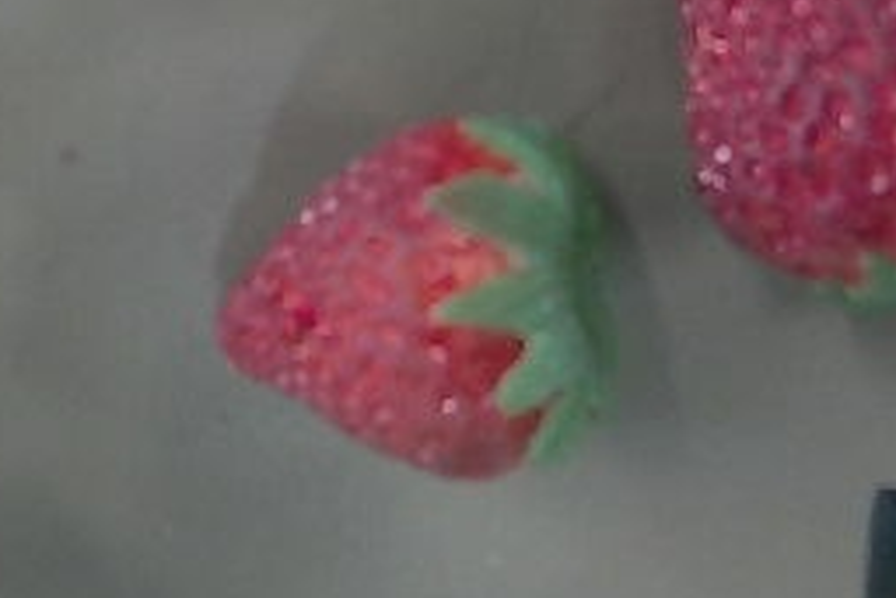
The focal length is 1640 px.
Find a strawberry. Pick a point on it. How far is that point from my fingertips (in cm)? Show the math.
Where the fingertips would meet: pixel (373, 531), depth ≈ 15.9 cm
Strawberry: pixel (425, 305), depth ≈ 13.5 cm
Ahead = object depth − fingertip depth = 13.5 − 15.9 = -2.4 cm
Right of the fingertips ≈ 0.3 cm
Down from the fingertips ≈ -2.4 cm
Distance = √(ahead² + right² + down²) = √((-2.4)² + 0.3² + (-2.4)²) = 3.4 cm
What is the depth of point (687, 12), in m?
0.150
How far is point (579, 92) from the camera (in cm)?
15.9
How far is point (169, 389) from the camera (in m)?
0.163
